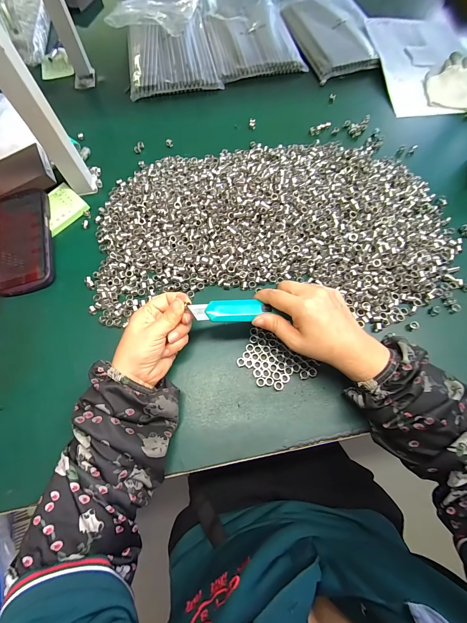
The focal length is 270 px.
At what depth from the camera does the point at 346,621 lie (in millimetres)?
203

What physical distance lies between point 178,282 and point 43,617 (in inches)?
12.60

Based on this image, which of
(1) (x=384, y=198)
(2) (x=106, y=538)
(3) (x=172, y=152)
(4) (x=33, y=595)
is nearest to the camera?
(4) (x=33, y=595)

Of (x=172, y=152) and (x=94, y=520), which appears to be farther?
(x=172, y=152)

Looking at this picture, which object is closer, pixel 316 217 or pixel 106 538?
pixel 106 538

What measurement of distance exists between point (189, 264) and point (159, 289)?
0.053 meters

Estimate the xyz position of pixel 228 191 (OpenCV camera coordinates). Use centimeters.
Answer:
(-0.8, -17.9, 40.1)

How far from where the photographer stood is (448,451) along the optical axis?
9.76 inches

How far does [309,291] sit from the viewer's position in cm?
27.5

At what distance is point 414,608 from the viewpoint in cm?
16.6

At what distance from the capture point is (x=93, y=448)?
0.248 m

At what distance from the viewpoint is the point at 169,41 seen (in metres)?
0.588

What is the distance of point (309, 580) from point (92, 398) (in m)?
0.244

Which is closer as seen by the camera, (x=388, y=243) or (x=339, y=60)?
(x=388, y=243)

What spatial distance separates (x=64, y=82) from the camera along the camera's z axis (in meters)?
0.586

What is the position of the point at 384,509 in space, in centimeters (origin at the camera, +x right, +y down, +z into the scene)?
(24.6, 32.3, 44.3)

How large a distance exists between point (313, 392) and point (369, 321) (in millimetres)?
119

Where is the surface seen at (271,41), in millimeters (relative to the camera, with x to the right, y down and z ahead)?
(82, -578, 575)

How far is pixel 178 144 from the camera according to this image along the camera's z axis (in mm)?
498

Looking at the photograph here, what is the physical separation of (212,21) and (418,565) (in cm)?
99.1

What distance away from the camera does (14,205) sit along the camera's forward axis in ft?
1.357

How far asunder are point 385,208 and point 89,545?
1.713 feet

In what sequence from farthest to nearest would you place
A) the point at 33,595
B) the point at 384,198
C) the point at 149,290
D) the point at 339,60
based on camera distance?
the point at 339,60 > the point at 384,198 > the point at 149,290 > the point at 33,595
